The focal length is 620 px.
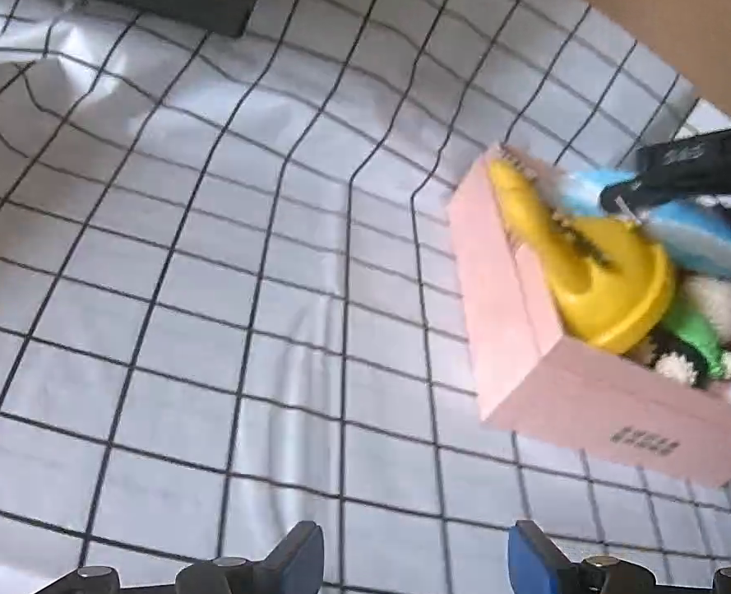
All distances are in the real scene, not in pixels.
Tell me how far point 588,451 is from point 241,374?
0.633 feet

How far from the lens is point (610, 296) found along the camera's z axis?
27.8 cm

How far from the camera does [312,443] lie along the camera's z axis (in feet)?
0.834

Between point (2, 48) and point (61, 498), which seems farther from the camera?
point (2, 48)

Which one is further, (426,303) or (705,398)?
(426,303)

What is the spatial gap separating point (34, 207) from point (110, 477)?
0.510 feet

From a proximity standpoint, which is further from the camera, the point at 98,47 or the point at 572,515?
the point at 98,47

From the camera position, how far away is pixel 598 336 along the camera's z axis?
0.281 metres

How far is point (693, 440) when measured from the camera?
0.312 m

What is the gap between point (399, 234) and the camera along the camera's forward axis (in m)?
0.399

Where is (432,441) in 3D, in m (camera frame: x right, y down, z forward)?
(0.032, 0.068, 0.284)

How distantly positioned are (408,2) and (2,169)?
0.284 metres

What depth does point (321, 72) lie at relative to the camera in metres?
0.388

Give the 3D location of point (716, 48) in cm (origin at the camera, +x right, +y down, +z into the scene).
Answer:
(28.2, -21.8, 42.1)

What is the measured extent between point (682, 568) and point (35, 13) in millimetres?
529

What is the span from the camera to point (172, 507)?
207 mm

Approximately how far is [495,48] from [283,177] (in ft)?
0.604

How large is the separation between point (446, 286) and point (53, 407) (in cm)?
24.2

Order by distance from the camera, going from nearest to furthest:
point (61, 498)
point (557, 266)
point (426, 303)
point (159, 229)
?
point (61, 498)
point (557, 266)
point (159, 229)
point (426, 303)

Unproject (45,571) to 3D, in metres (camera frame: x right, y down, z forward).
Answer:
(-0.109, 0.086, 0.169)

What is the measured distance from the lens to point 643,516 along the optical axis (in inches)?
12.08

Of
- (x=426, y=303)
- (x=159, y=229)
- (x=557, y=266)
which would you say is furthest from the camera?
(x=426, y=303)

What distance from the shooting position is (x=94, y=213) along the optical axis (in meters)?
0.298
